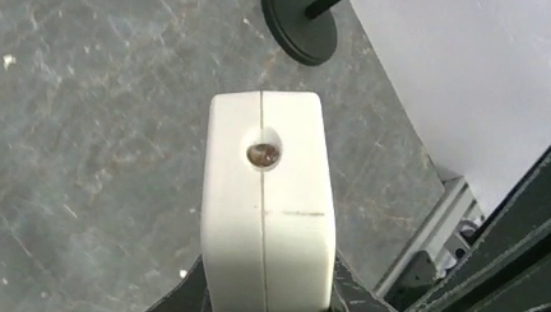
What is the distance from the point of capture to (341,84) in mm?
693

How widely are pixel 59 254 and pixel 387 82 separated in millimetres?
534

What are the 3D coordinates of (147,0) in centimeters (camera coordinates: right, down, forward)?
(-11.6, -14.1, 50.5)

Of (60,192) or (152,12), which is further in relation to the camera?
(152,12)

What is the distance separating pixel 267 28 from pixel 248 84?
89 millimetres

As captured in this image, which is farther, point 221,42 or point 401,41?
point 401,41

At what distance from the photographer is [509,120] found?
0.777 meters

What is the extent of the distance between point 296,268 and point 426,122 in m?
0.792

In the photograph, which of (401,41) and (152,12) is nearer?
(152,12)

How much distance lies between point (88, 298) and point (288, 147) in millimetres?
334

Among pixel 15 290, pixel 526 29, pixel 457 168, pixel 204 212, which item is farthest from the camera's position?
pixel 457 168

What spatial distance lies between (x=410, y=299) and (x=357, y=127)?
0.712 feet

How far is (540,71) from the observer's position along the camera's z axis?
0.731 metres

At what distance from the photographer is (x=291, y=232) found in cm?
8.1

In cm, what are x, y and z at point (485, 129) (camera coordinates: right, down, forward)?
(30.7, -3.9, 80.0)

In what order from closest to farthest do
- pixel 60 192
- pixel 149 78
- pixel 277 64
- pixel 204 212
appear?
pixel 204 212 < pixel 60 192 < pixel 149 78 < pixel 277 64

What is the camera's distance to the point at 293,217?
8.0 centimetres

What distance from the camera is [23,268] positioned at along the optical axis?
0.354 meters

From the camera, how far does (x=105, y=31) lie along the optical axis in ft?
1.509

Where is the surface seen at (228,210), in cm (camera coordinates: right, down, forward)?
(-0.7, 0.8, 8.1)

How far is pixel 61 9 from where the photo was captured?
1.435ft

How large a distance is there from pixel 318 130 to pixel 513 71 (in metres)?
0.741

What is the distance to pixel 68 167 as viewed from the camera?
1.309 ft
